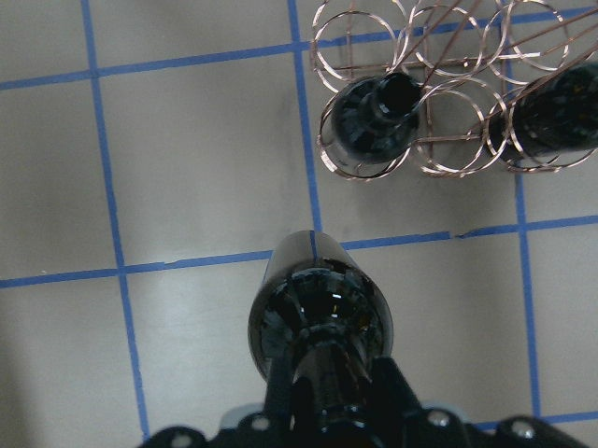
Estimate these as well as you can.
<question>Need depth of the point at (241, 340) from the camera. Measure in inches. Round it.</question>
<answer>21 inches</answer>
<question>What's the depth to the point at (546, 369)? Measure in inches. Round it.</question>
<answer>20 inches</answer>
<question>camera distance: the point at (264, 42) less than the point at (458, 419)?</question>
<answer>nope</answer>
<question>the point at (303, 124) further than 43 inches from cam</question>
<answer>nope</answer>
